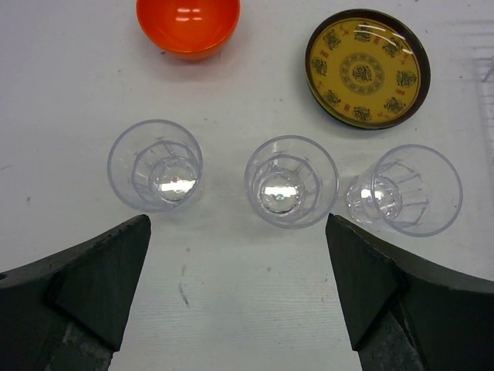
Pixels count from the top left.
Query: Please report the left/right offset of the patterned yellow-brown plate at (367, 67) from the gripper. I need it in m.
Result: Estimate: 0.151 m right.
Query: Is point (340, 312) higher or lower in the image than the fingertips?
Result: In the image, point (340, 312) appears lower than the fingertips.
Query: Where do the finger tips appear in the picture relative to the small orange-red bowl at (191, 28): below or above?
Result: In the picture, the finger tips are below the small orange-red bowl at (191, 28).
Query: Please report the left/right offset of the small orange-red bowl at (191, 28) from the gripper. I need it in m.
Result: Estimate: 0.063 m left.
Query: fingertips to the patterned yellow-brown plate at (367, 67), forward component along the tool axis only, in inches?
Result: 10.6 in ahead.
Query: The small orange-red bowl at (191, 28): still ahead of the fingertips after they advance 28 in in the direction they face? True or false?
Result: False.
